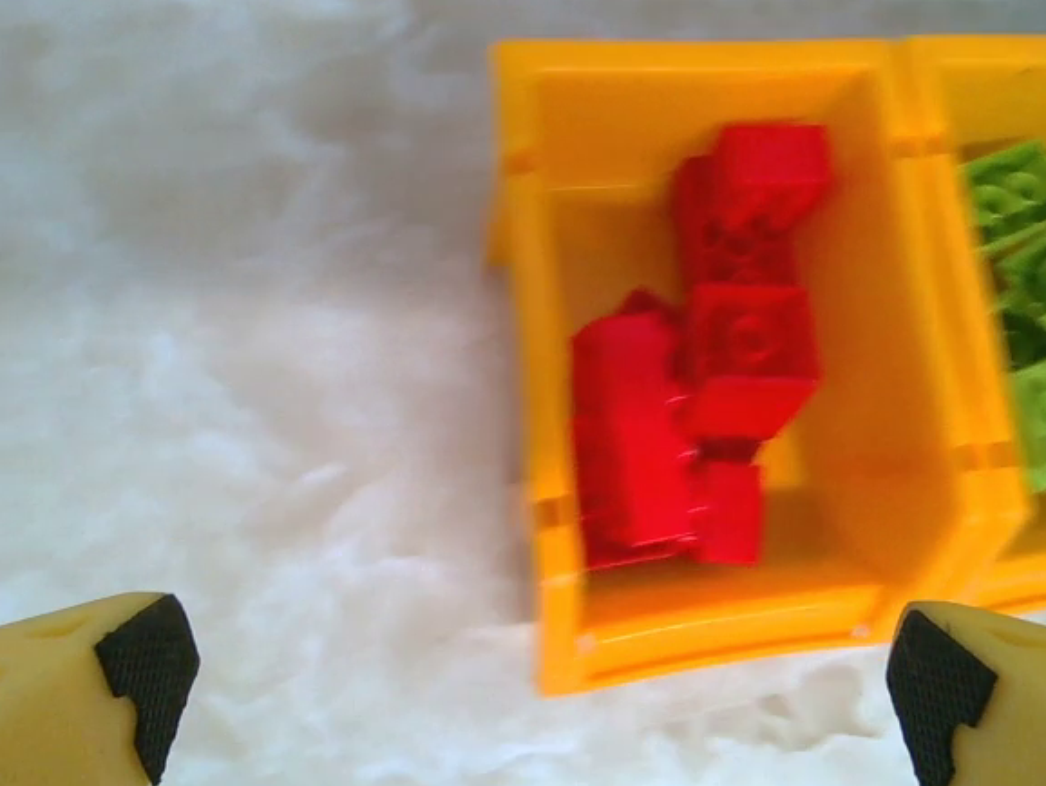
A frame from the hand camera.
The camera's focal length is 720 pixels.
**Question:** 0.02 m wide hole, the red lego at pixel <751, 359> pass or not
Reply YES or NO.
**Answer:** NO

